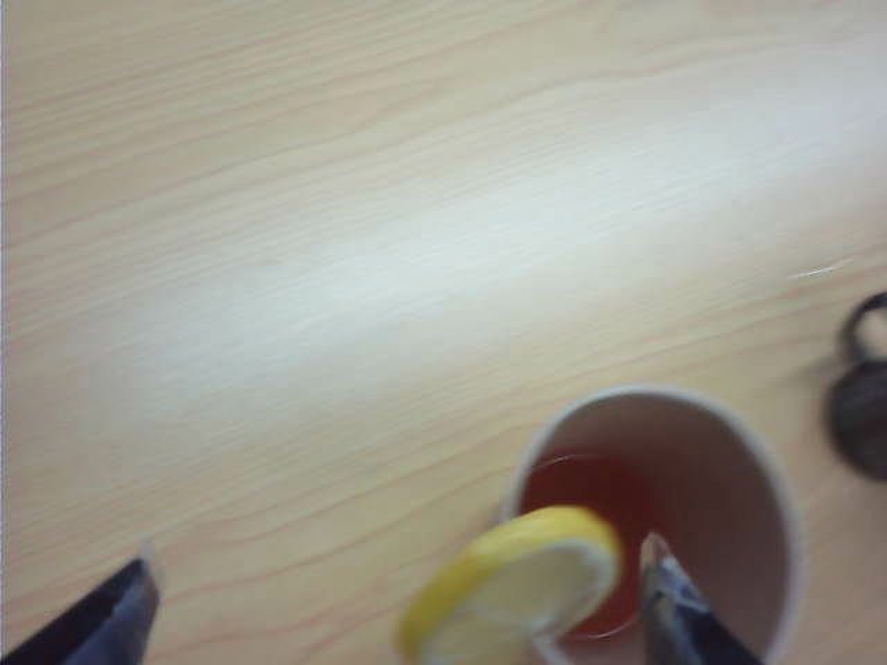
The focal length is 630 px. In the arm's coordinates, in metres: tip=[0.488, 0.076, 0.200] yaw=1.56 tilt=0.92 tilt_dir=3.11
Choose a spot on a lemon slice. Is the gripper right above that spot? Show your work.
Lemon slice: at (513, 588)
Where the gripper would land: (402, 591)
Gap right in the image ≈ 0.022 m
Gap up in the image ≈ 0.001 m
Image right, in the arm's axes = (cos(yaw), sin(yaw)) = (cos(1.56), sin(1.56)) = (0.011, 1.000)
Image up, in the arm's axes = (-sin(yaw), cos(yaw)) = (-1.000, 0.011)
Move = gap right * image right + gap up * image up = 0.022 * (0.011, 1.000) + 0.001 * (-1.000, 0.011) = (-0.001, 0.022) m
Goal = tip + move = (0.488, 0.076) + (-0.001, 0.022) = (0.487, 0.098) m
Distance to move = sqrt((-0.001)^2 + 0.022^2) = 0.022 m
Lined up (within 0.02 m)? 0.022 >= 0.02, so no
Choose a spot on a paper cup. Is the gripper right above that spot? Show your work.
Paper cup: at (754, 506)
Where the gripper would land: (402, 591)
Gap right in the image ≈ 0.089 m
Gap up in the image ≈ 0.023 m
Image right, in the arm's axes = (cos(yaw), sin(yaw)) = (cos(1.56), sin(1.56)) = (0.011, 1.000)
Image up, in the arm's axes = (-sin(yaw), cos(yaw)) = (-1.000, 0.011)
Move = gap right * image right + gap up * image up = 0.089 * (0.011, 1.000) + 0.023 * (-1.000, 0.011) = (-0.022, 0.089) m
Goal = tip + move = (0.488, 0.076) + (-0.022, 0.089) = (0.466, 0.165) m
Distance to move = sqrt((-0.022)^2 + 0.089^2) = 0.092 m
Lined up (within 0.02 m)? 0.092 >= 0.02, so no
